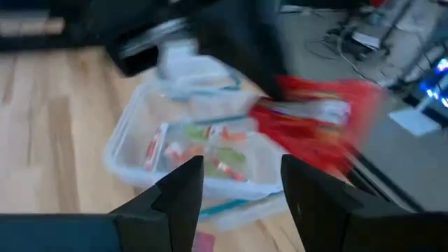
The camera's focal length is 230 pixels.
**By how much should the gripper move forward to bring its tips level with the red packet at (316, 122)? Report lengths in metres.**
0.038

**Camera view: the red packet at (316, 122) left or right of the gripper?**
right

